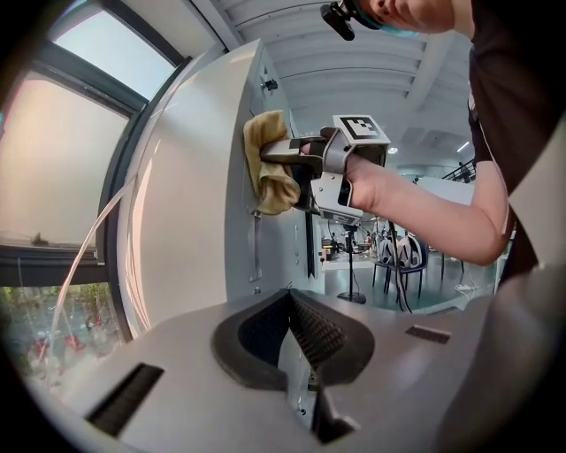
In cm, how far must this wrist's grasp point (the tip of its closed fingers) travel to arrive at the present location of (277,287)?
17.8

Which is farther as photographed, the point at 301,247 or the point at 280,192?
the point at 301,247

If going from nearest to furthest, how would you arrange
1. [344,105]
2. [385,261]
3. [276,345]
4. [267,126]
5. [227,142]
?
[276,345]
[227,142]
[267,126]
[344,105]
[385,261]

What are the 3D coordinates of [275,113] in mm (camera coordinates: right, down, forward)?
(-14, -170, 169)

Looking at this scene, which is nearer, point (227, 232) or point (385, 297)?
point (227, 232)

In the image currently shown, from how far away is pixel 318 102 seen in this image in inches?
53.49

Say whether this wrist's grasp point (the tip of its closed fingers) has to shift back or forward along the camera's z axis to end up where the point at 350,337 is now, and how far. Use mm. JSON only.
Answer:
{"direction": "back", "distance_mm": 64}

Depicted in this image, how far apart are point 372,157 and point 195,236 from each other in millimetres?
266

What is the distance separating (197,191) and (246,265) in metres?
0.115

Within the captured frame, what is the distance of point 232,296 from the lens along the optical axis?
13.5cm

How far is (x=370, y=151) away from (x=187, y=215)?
0.856 ft

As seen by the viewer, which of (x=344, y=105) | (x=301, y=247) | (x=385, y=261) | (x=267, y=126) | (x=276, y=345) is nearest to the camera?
(x=276, y=345)

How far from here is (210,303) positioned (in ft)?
0.421

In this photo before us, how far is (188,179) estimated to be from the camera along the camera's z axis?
0.155 metres

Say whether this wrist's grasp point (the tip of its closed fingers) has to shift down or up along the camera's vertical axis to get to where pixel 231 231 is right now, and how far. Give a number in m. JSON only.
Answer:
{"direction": "up", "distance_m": 0.046}

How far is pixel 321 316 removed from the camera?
66 millimetres

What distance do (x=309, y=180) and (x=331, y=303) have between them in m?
0.179

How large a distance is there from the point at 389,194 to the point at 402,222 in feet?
0.153

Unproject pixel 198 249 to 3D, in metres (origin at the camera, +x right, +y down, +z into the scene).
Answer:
(-0.100, 0.029, 0.138)

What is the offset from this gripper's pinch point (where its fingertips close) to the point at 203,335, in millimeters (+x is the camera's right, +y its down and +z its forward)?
(-44, -4, -66)

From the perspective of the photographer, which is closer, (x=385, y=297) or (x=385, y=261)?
(x=385, y=297)

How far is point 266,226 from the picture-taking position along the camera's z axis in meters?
0.242

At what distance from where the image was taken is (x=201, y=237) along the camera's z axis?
139 mm

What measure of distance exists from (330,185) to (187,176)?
0.195 metres

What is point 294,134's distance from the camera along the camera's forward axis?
23.30 inches

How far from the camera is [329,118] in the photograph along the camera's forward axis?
1.509 meters

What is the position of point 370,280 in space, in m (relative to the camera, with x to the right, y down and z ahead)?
(1.593, 1.047, 2.142)
